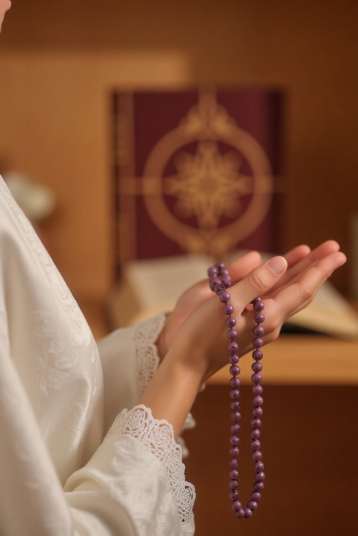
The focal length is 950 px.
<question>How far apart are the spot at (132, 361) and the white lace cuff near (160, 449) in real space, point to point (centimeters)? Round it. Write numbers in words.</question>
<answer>eighteen centimetres</answer>
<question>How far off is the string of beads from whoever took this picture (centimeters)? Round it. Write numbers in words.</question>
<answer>eighty-seven centimetres</answer>
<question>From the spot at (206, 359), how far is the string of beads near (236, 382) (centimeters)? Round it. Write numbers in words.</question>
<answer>three centimetres</answer>
